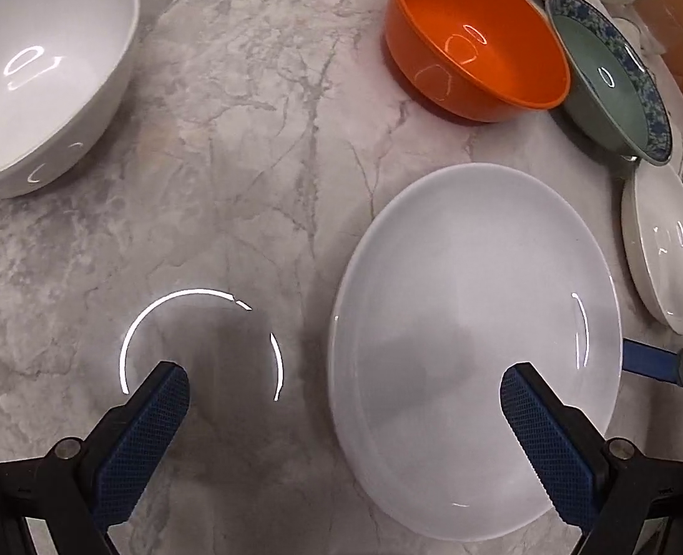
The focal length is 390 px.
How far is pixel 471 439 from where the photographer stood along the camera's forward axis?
166mm

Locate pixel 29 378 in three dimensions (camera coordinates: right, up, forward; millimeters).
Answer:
(-123, -42, 112)

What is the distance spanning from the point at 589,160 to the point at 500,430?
0.659 ft

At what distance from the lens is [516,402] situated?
0.320ft

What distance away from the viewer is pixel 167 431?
94 millimetres

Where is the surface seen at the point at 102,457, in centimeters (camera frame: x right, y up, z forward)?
(-5.0, -3.9, 6.3)

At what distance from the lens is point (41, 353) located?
116mm

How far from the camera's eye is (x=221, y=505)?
0.129 meters

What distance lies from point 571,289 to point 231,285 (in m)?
0.186

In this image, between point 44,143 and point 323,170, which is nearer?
point 44,143

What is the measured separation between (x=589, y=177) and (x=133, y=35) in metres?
0.279

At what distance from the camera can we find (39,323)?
0.117 meters

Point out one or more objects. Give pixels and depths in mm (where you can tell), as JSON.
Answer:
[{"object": "white bowl", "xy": [20, 69]}, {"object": "orange bowl", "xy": [473, 39], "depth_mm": 197}, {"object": "marble table", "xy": [245, 120], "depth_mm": 156}]

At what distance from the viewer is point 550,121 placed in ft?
0.732

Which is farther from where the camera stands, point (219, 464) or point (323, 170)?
point (323, 170)

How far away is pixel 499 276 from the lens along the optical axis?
0.606ft

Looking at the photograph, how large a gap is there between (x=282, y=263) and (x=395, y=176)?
6.8 centimetres

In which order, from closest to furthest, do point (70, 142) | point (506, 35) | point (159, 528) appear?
point (70, 142)
point (159, 528)
point (506, 35)
